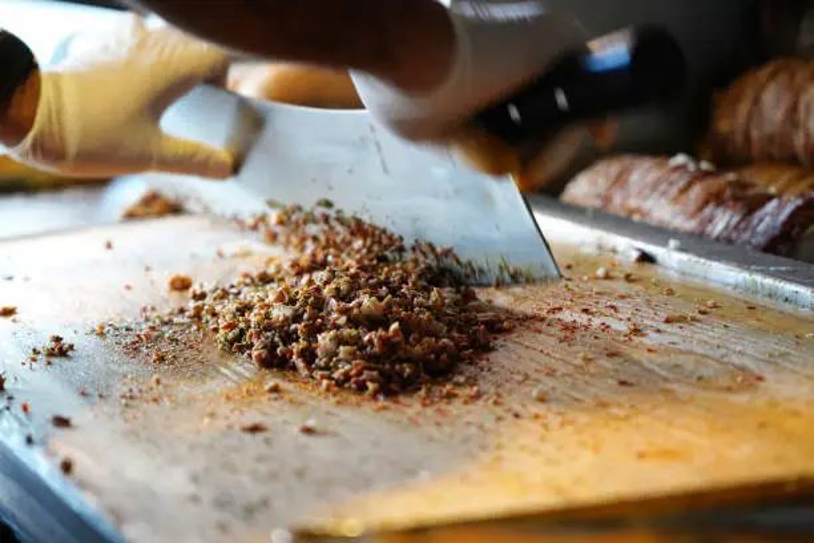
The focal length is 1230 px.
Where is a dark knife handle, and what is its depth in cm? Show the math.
Pixel: (592, 85)
Edge pixels: (480, 128), (680, 51)
Apparent span = sqrt((680 - 480)**2 + (128 - 51)**2) = 214 px
Physical span ~ 10.0 cm
Depth = focal length * physical span / apparent span = 1230 * 10.0 / 214 = 57.5 cm
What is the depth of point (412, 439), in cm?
54.8
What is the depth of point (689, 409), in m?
0.562
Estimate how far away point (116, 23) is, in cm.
82.9
